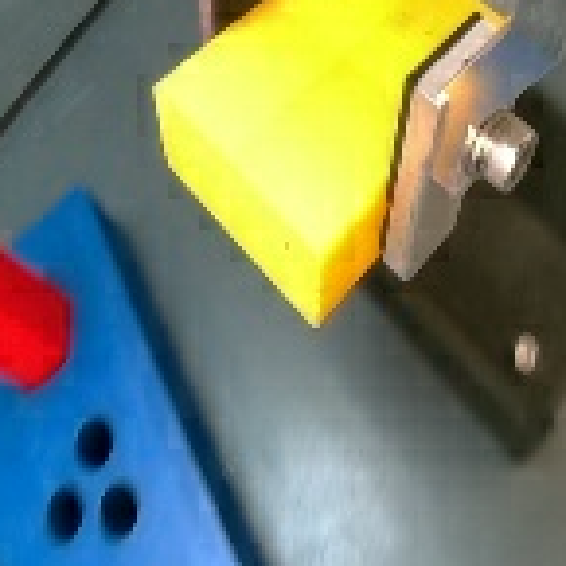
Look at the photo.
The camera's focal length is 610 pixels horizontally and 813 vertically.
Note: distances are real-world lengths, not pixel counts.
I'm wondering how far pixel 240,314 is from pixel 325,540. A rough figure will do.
~99 mm

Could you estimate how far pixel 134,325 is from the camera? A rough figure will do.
~290 mm

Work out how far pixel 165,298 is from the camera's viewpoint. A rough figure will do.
~345 mm

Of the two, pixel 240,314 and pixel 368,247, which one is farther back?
pixel 240,314

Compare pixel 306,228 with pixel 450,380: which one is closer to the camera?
pixel 306,228

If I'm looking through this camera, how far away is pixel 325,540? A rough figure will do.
~297 mm

